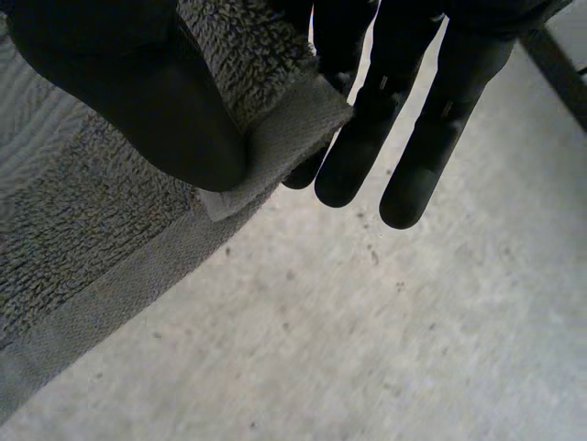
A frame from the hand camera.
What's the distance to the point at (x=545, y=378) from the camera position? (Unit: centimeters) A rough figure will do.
77 cm

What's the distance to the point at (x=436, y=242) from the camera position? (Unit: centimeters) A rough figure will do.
74 cm

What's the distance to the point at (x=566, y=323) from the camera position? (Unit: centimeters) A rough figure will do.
85 cm

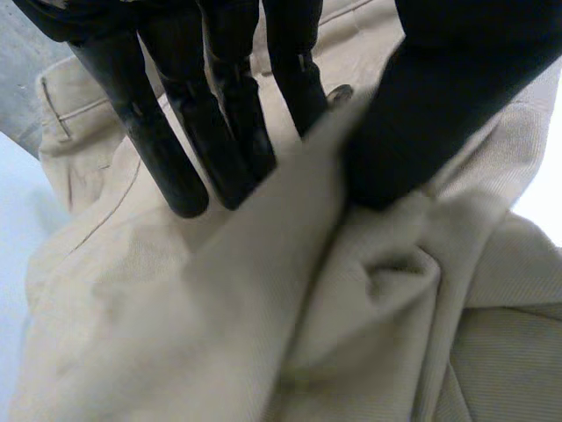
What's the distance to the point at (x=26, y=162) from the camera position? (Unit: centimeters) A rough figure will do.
41 cm

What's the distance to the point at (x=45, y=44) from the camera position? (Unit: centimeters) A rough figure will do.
41 cm

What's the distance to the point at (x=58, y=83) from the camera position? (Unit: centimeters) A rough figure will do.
28 cm

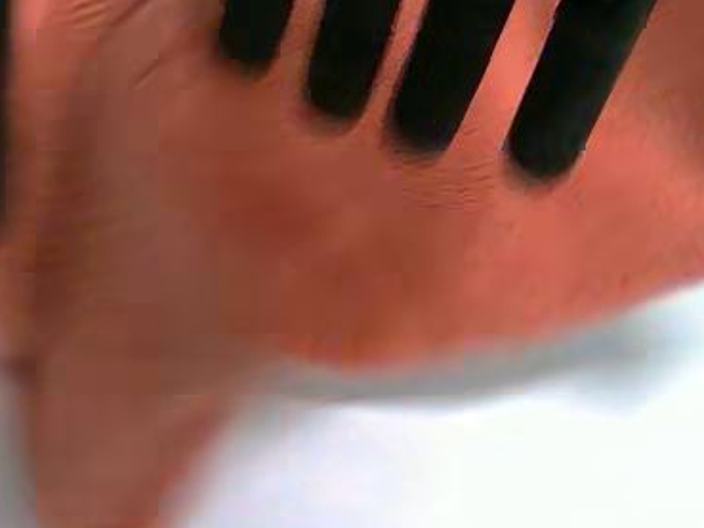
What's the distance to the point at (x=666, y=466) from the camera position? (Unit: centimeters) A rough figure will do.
41 cm

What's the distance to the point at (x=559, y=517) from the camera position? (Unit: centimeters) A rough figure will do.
33 cm

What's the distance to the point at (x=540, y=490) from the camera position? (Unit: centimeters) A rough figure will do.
33 cm

